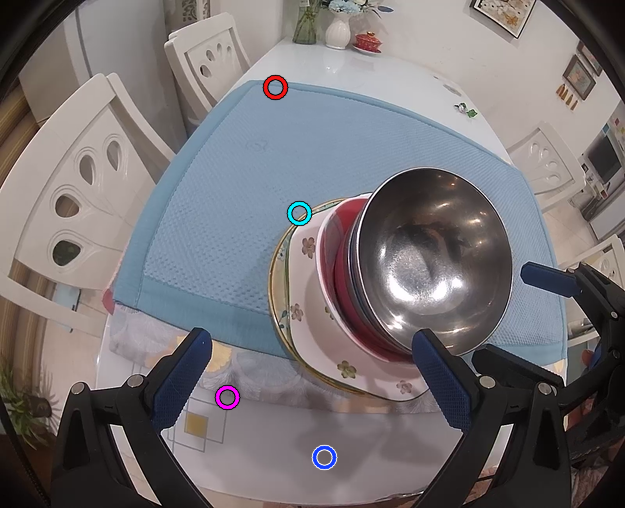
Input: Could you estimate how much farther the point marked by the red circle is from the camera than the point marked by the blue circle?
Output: 21.7 centimeters
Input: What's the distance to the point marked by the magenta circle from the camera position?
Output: 19.2 centimeters
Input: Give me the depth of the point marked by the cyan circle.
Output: 27.8 centimeters
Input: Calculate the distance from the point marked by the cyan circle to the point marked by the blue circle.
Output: 27.0 centimeters
